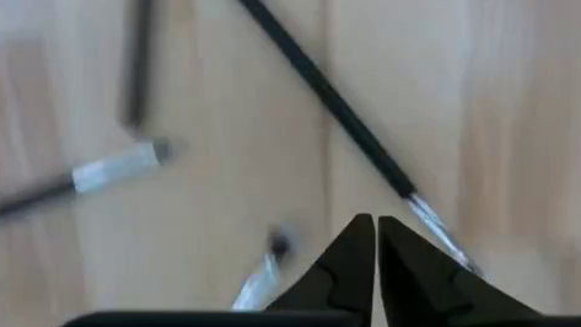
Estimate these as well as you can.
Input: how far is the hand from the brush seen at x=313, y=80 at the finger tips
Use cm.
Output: Estimated at 5.1 centimeters.
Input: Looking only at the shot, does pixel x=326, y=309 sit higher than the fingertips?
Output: No.
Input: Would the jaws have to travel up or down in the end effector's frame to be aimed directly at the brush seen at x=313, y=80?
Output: You'd move up.
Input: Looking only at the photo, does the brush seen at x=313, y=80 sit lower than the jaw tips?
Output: No.
